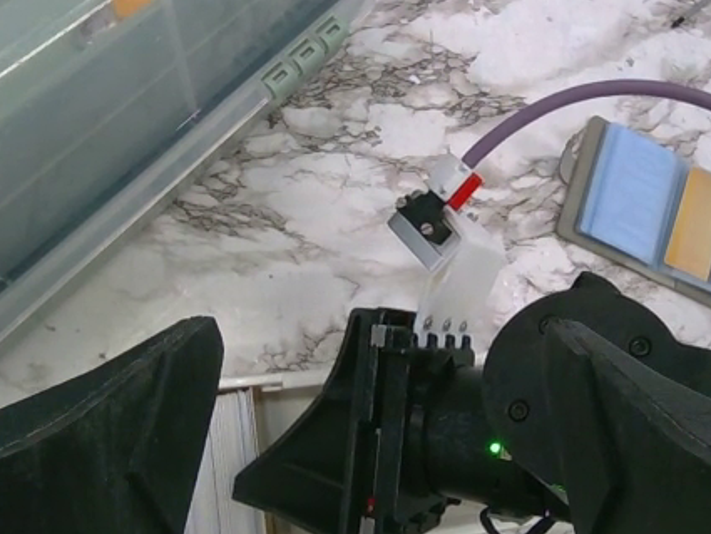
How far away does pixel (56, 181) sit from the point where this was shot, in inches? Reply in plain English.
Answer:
From the lens, pixel (56, 181) is about 10.7 inches away.
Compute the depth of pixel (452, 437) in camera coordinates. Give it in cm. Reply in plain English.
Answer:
Pixel (452, 437) appears at a camera distance of 26.1 centimeters.
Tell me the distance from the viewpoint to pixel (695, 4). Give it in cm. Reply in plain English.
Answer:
Relative to the camera, pixel (695, 4) sits at a depth of 53.6 centimeters.
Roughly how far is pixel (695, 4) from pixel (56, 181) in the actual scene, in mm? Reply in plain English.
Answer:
In the real scene, pixel (695, 4) and pixel (56, 181) are separated by 527 millimeters, point to point.
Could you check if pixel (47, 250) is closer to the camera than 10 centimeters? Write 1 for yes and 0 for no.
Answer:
0
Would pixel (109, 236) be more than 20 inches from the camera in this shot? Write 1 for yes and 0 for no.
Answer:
0
